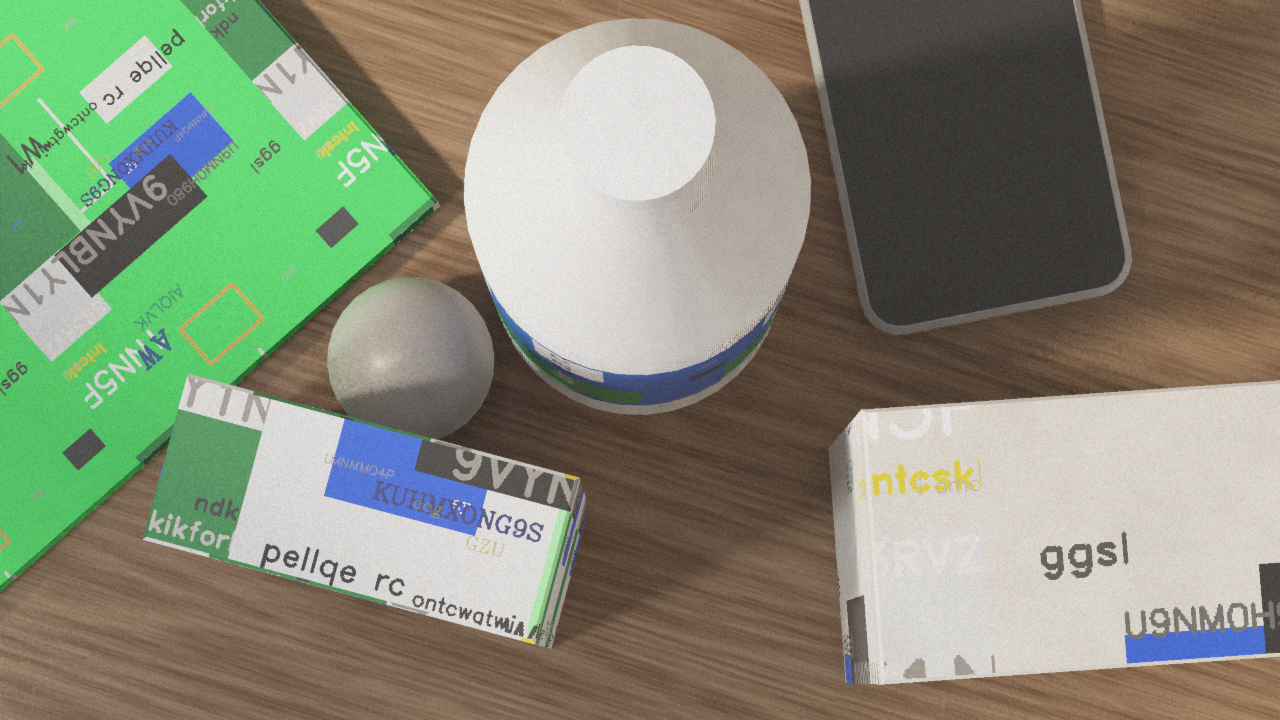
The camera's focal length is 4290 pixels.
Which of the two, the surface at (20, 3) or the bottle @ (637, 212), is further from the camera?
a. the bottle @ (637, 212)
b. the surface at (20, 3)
b.
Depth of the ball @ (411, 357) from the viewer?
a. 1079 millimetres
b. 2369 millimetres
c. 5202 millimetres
a.
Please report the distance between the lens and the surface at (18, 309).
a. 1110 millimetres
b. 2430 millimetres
a.
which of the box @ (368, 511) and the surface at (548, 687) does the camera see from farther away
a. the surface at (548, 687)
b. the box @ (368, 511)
a.
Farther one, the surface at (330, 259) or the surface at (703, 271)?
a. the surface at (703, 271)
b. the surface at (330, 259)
b.
